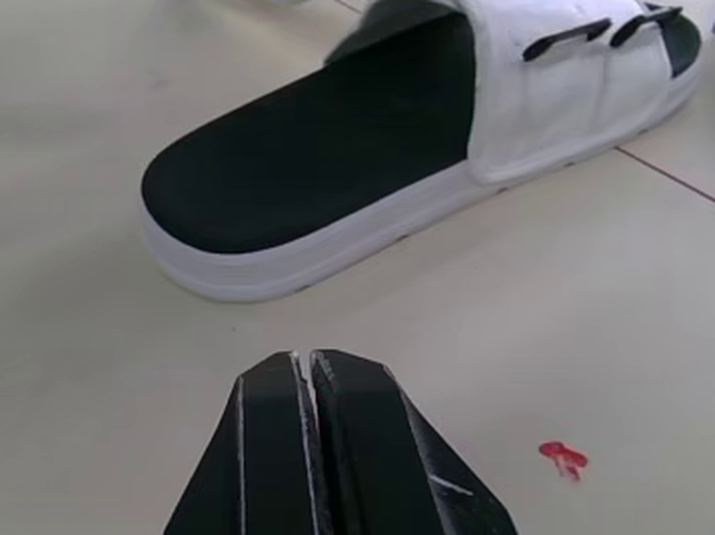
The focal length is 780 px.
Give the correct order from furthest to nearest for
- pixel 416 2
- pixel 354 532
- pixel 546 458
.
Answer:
pixel 416 2 > pixel 546 458 > pixel 354 532

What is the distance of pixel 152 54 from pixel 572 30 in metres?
0.21

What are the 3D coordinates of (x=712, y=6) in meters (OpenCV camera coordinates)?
(0.181, -0.134, 0.434)

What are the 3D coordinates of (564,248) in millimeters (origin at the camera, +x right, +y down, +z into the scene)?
(73, -6, 289)

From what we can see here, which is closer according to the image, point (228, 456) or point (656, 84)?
point (228, 456)

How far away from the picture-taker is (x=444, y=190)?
0.949 feet

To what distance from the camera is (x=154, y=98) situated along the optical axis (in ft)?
1.21

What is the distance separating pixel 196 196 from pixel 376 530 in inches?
8.87

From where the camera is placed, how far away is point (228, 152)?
292 millimetres

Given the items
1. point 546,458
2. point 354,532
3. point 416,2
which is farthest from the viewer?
point 416,2

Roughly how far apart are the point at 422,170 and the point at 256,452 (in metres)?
0.22

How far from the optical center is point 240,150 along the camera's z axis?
293 millimetres

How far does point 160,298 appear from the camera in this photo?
27.0cm

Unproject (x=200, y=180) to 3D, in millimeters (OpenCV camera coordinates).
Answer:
(-58, -32, 281)

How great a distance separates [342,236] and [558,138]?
0.317 ft

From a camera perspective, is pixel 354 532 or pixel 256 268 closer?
pixel 354 532

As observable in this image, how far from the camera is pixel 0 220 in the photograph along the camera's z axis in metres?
0.30

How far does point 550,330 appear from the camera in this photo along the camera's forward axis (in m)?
0.26

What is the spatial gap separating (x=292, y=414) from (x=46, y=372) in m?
0.19

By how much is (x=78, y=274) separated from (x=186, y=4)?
224 millimetres

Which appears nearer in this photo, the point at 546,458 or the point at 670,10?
the point at 546,458

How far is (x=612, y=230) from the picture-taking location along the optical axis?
0.30 m

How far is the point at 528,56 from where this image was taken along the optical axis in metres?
0.28
